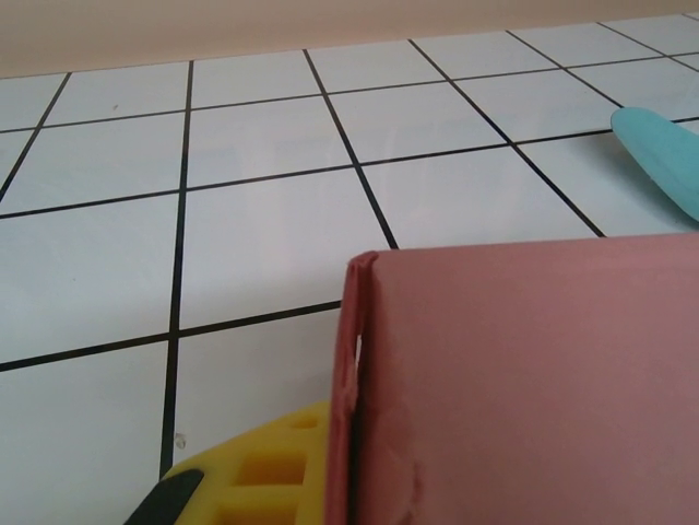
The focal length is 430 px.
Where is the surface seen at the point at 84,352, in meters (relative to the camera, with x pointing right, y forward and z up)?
(-0.101, 0.165, -0.034)

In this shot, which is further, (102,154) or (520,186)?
(102,154)

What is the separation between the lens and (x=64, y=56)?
378 millimetres

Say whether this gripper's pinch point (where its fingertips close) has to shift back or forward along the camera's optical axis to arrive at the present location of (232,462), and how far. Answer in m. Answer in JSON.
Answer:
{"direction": "back", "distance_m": 0.028}

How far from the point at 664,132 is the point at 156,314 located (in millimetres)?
275

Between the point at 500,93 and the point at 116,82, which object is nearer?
the point at 500,93

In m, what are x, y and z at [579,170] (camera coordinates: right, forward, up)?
(0.134, 0.248, 0.055)

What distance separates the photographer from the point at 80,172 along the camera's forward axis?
25.4 cm

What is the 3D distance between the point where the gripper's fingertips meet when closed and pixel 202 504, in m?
0.043

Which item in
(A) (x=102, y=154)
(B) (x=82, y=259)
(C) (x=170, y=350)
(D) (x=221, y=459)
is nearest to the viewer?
(D) (x=221, y=459)

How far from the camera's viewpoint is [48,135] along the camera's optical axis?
0.286 metres

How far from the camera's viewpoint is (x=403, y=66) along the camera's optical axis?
14.14 inches

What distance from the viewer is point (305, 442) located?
0.236 feet

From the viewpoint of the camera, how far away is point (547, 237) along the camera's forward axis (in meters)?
0.207

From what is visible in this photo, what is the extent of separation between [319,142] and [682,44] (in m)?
0.361

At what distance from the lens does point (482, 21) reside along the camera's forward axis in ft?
1.429

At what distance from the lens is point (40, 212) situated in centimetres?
22.7

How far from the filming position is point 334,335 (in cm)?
16.9

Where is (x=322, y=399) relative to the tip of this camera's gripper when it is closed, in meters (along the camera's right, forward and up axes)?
(-0.010, 0.055, -0.012)

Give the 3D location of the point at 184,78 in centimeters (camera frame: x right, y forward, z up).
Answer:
(-13.3, 34.9, 15.2)

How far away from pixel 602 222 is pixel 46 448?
0.251 m

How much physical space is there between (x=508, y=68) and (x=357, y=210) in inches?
8.90

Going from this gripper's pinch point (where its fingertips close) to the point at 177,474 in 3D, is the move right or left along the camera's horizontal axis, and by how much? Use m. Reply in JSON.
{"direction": "left", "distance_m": 0.026}

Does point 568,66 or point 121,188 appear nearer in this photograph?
point 121,188

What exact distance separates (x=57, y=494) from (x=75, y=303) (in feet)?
0.263

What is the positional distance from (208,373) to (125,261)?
0.079m

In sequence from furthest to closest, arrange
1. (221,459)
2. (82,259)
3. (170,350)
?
(82,259) > (170,350) > (221,459)
